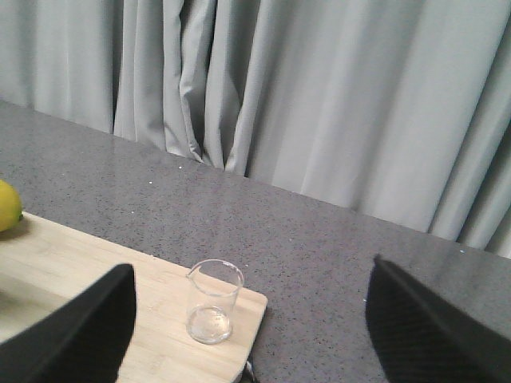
1. How far is the lemon displaced sideways from the gripper fingers? Answer in millimetres.
262 left
2. In this picture, how far from the camera is the lemon? Answer in millimetres.
430
